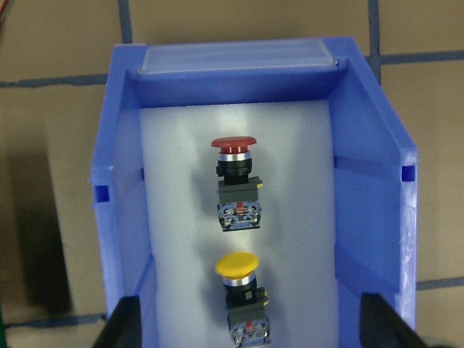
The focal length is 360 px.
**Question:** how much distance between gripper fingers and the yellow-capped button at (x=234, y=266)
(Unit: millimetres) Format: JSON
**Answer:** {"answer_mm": 155}

